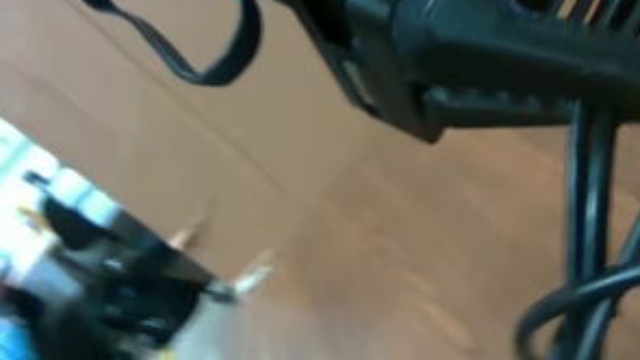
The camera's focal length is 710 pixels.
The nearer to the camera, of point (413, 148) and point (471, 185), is point (471, 185).
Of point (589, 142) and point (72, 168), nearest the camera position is point (589, 142).
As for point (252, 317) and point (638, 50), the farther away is point (252, 317).
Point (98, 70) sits 88.8 cm from the camera.
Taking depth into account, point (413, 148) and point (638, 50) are 74.8 cm apart.
